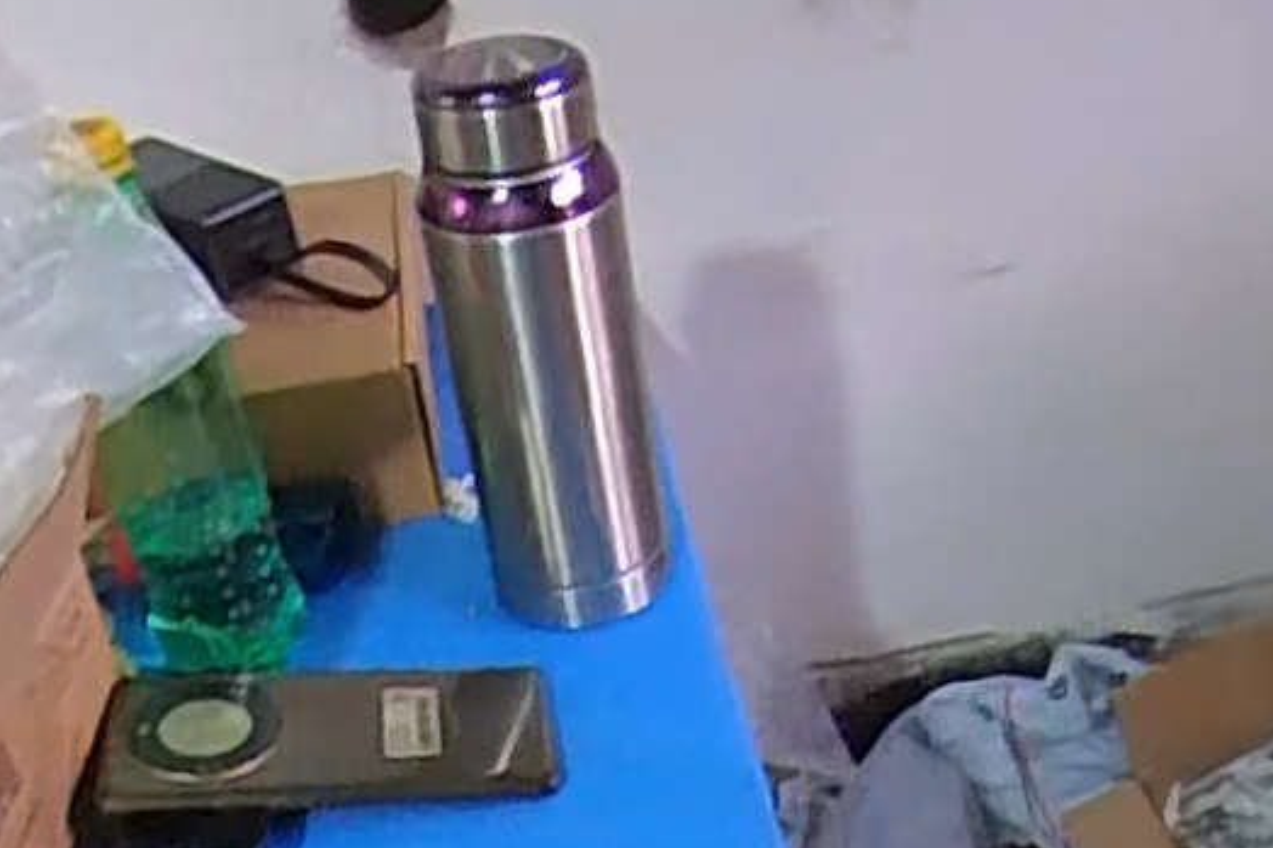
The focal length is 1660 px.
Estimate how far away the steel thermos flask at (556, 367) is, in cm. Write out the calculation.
Edge pixels: (496, 34), (582, 630)
True size ≈ 24.5 cm
Size in the image = √((582 − 496)² + (630 − 34)²) = 602 px
Distance = focal length × true size ÷ size in the image = 1660 × 24.5 ÷ 602 = 67.6 cm
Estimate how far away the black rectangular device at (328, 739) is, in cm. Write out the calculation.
Edge pixels: (97, 751), (558, 734)
True size ≈ 17.6 cm
Size in the image = √((558 − 97)² + (751 − 734)²) = 461 px
Distance = focal length × true size ÷ size in the image = 1660 × 17.6 ÷ 461 = 63.4 cm
